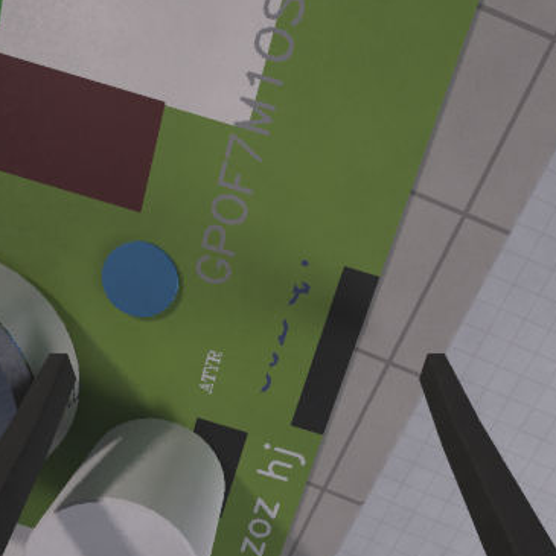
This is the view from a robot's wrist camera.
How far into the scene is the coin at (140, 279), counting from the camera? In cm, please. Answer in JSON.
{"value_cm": 15.6}

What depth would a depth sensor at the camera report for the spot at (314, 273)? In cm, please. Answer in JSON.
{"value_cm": 15.5}

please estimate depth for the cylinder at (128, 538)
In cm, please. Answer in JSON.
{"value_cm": 12.7}

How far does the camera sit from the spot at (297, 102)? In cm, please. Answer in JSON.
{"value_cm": 14.5}

